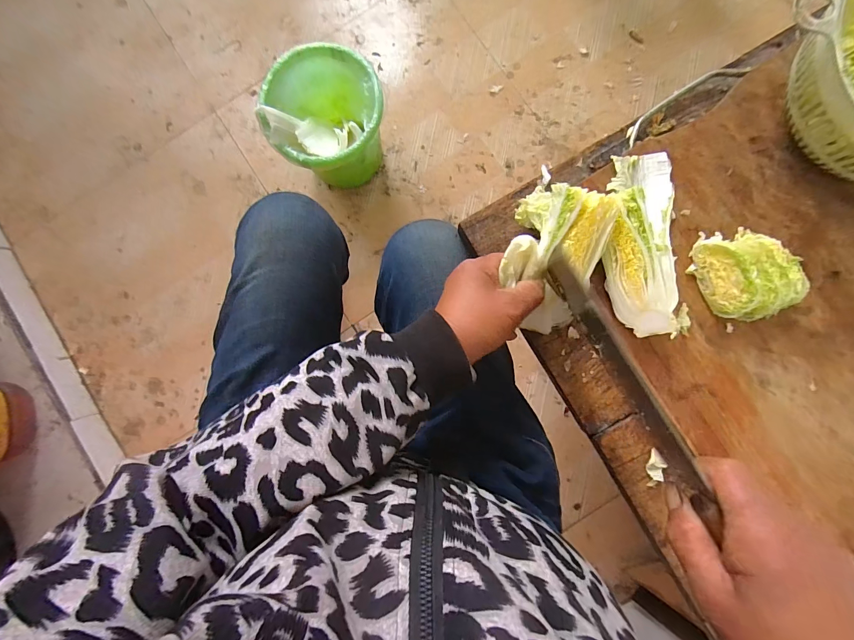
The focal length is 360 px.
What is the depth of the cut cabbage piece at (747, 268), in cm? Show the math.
Endpoints: (686, 272), (805, 273)
Physical size: about 10.3 cm
Apparent size = sqrt((805 - 686)^2 + (273 - 272)^2) = 119 px
Distance from the camera = focal length * physical size / apparent size = 360 * 10.3 / 119 = 31.2 cm
